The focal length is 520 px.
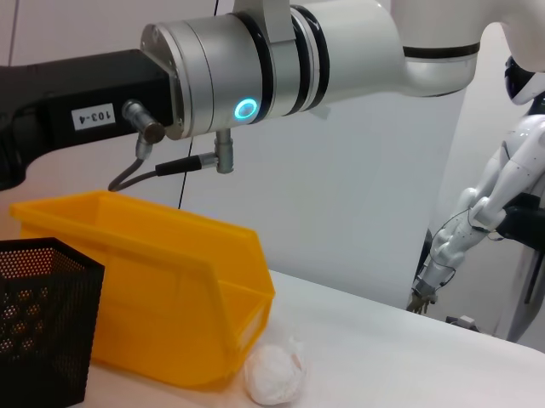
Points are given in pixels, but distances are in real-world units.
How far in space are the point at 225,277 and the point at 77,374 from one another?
0.19 meters

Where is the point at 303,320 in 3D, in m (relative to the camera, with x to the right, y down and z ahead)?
(0.046, 0.143, 0.646)

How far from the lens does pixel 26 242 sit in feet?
1.32

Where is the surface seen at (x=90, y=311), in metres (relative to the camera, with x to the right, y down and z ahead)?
(-0.127, 0.076, 0.377)

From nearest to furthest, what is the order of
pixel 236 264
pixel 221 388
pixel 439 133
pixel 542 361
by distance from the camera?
1. pixel 221 388
2. pixel 236 264
3. pixel 542 361
4. pixel 439 133

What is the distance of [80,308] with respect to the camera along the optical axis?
1.209 ft

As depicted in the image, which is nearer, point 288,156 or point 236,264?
point 236,264

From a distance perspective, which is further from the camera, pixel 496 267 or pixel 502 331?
pixel 496 267

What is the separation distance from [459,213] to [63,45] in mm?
1606

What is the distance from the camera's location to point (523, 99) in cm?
188.4

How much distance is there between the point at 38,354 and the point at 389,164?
23.19 inches

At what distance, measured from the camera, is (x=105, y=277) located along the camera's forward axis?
435 mm

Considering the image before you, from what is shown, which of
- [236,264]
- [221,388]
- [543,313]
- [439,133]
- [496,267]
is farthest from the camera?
[496,267]

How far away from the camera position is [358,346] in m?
0.61

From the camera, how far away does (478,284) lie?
2.33 m

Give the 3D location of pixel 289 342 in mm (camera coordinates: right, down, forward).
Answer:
(25, 147, 559)

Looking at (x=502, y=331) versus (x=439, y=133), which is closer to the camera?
(x=439, y=133)

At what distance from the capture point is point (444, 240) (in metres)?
1.92

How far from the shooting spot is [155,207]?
55.2 centimetres

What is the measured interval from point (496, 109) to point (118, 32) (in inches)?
78.52

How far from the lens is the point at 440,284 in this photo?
1.89 metres

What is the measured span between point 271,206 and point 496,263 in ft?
5.82

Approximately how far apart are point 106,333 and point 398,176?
0.52 meters
